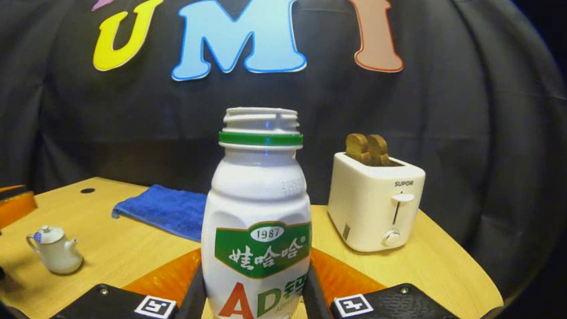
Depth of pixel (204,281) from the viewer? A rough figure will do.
9 cm
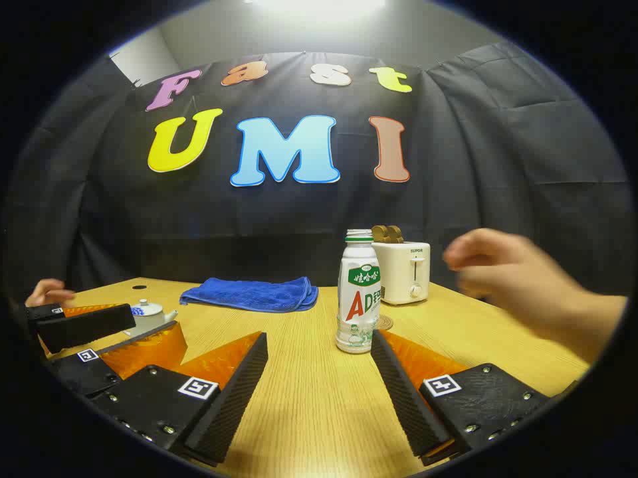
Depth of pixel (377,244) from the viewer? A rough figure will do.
51 cm
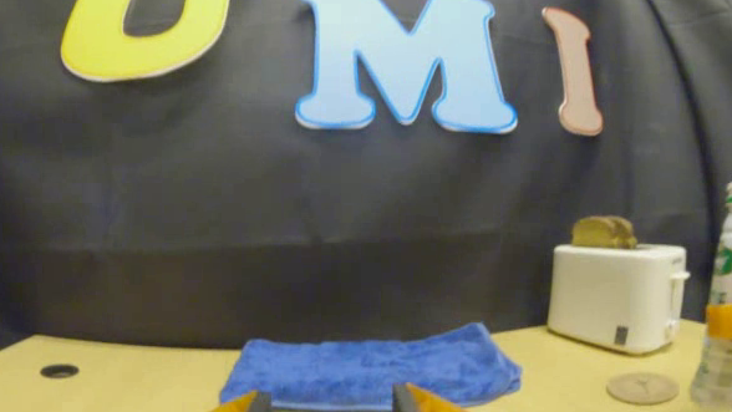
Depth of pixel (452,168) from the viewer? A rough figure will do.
63 cm
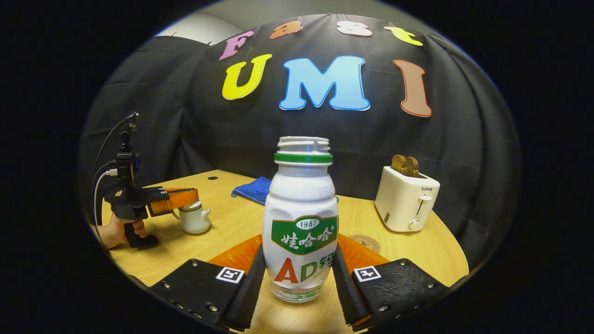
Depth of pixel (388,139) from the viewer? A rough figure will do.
43 cm
